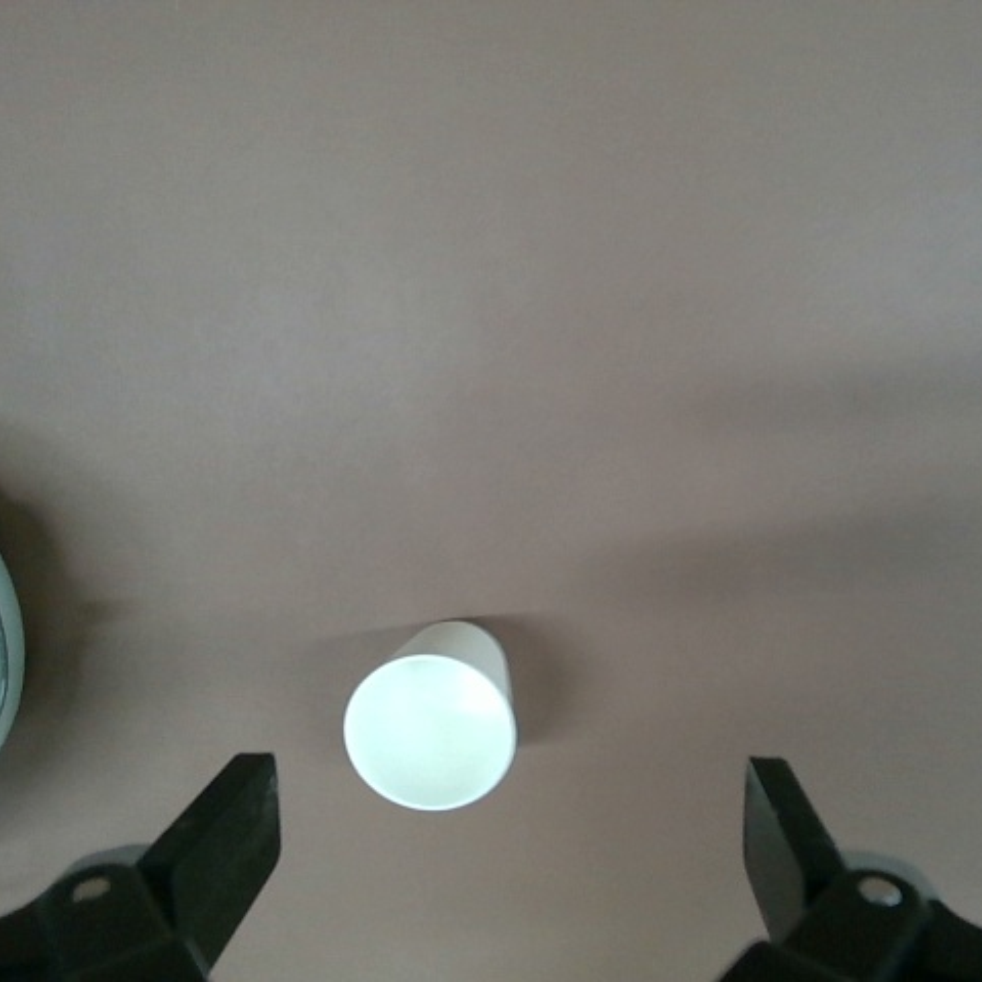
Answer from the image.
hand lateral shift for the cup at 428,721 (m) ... left: 0.05
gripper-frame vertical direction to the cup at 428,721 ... down
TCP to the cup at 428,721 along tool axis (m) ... 0.19
